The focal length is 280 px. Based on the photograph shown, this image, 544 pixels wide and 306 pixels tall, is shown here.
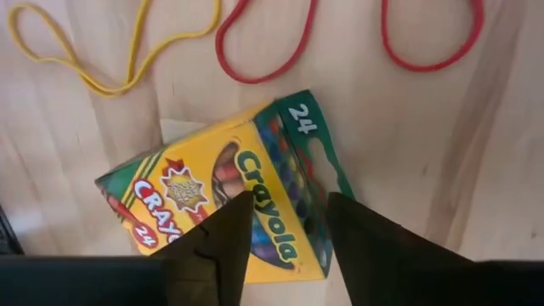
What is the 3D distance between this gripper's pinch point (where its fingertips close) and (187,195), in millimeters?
44

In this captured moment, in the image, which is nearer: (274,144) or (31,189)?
(274,144)

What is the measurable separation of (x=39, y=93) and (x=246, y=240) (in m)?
0.166

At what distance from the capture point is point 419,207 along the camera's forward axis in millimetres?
112

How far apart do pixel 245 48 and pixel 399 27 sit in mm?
57

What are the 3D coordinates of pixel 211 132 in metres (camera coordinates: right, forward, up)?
(-0.021, 0.098, 0.008)

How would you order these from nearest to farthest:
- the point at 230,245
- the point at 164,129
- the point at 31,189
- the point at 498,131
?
the point at 230,245
the point at 498,131
the point at 164,129
the point at 31,189

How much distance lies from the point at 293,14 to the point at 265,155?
0.053 m

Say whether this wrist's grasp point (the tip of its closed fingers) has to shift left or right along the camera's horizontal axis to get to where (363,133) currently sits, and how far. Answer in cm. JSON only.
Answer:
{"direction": "right", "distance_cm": 2.6}

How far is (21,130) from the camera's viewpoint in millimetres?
188

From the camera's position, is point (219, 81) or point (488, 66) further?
point (219, 81)

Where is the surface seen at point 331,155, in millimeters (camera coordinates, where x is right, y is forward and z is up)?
(25, 114, -1)

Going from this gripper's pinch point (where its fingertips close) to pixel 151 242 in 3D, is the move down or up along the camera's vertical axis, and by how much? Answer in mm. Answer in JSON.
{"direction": "down", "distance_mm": 23}

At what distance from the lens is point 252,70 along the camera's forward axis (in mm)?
114

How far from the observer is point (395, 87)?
9.8cm

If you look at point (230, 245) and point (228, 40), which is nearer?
point (230, 245)

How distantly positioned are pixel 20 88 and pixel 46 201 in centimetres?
8.9

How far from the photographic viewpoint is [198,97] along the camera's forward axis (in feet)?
0.419

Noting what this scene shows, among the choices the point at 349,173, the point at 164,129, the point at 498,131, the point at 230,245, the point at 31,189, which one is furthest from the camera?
the point at 31,189

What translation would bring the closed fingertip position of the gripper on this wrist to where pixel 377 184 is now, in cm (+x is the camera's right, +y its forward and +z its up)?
(3.4, 0.5, 0.6)

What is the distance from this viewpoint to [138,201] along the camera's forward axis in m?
0.122

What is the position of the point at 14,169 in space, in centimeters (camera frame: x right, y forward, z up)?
(-19.6, 21.0, -1.2)

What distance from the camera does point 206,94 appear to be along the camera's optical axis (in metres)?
0.126

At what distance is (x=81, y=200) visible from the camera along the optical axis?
0.639 feet

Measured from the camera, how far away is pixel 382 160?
0.110 meters

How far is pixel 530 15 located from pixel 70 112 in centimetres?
21.2

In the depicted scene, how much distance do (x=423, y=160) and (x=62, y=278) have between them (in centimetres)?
11.0
